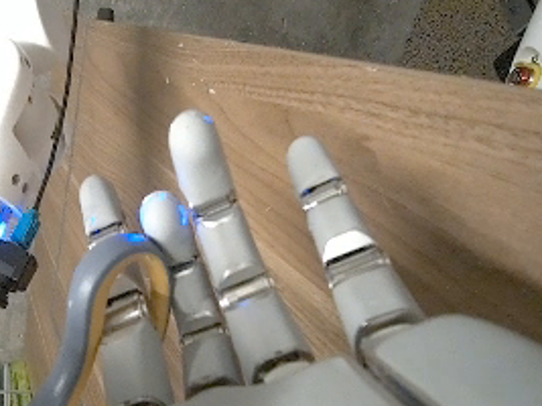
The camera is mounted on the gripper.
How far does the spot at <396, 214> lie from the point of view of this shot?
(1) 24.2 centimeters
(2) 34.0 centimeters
(1)
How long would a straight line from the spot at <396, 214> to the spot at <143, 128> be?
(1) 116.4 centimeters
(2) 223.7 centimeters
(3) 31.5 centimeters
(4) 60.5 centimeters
(3)
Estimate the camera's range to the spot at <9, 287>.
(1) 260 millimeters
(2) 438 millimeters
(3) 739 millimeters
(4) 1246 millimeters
(1)
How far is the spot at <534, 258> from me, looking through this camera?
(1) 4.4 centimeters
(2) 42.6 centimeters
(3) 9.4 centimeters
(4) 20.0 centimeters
(4)
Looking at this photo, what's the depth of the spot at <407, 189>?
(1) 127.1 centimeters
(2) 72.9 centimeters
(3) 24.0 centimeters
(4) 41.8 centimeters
(3)
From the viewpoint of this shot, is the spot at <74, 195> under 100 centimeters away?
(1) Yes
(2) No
(1)
